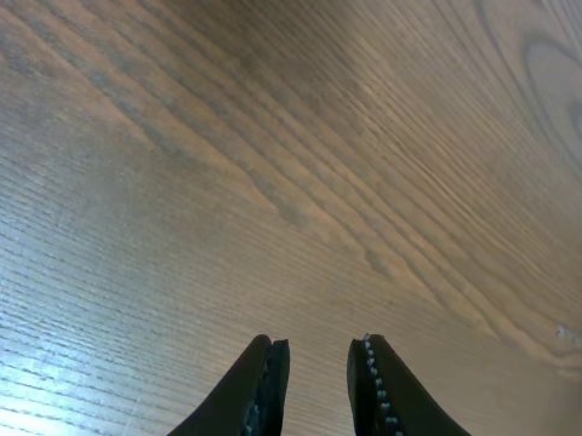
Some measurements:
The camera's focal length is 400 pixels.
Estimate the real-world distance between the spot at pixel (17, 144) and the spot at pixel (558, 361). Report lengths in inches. Approximately 22.1 inches.
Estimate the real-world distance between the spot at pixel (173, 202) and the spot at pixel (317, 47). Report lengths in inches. Approximately 5.3 inches.
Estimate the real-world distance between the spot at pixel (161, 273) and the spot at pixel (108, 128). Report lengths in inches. Approximately 3.4 inches.
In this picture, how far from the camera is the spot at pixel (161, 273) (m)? Approximately 0.239 metres.
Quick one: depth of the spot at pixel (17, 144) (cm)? Approximately 20.0 centimetres.
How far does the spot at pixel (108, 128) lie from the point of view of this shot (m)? Approximately 0.215 metres.
